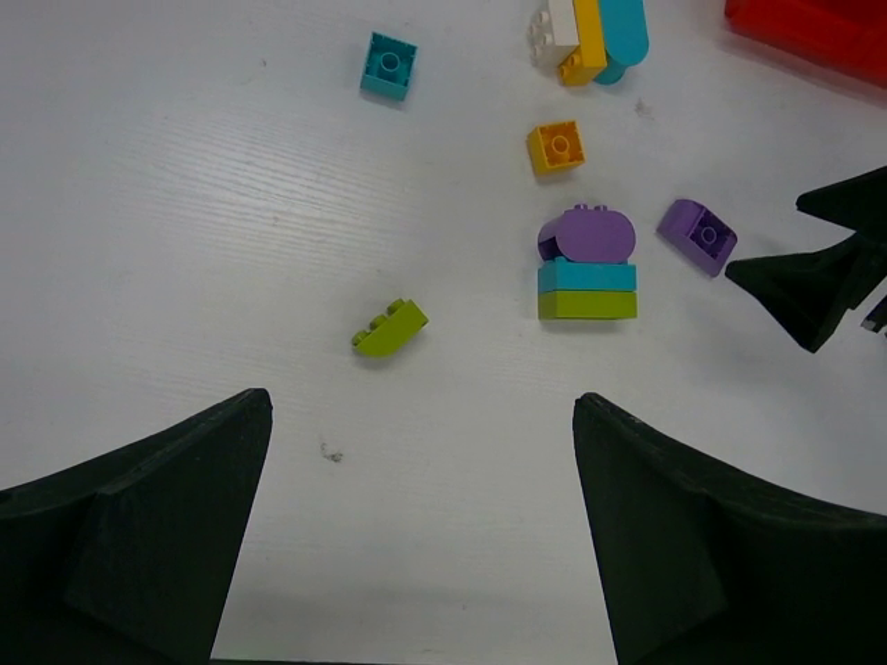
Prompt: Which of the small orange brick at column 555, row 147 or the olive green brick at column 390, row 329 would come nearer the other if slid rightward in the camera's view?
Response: the olive green brick

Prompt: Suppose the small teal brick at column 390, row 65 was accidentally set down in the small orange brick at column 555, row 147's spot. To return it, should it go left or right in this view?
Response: left

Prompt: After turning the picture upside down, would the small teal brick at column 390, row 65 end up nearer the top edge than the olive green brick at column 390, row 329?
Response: no

